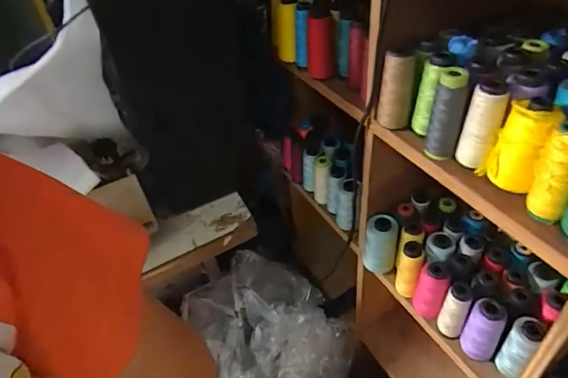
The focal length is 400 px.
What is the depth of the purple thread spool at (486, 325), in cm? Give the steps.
Endpoints: (496, 300), (471, 358)
Real size ≈ 9.7 cm
Size in pixels = √((496 - 471)² + (358 - 300)²) = 63 px
Distance from the camera = focal length · real size / size in pixels = 400 · 9.7 / 63 = 61.6 cm
